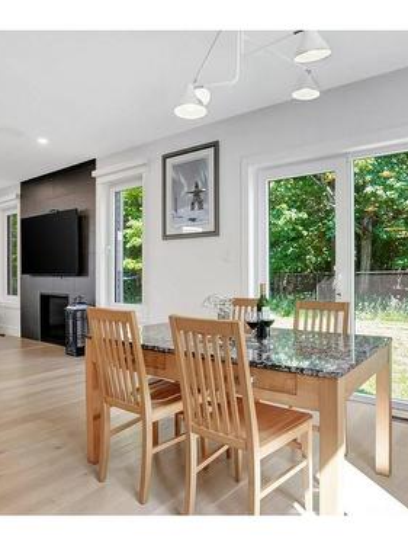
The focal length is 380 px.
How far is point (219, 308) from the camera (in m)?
2.203
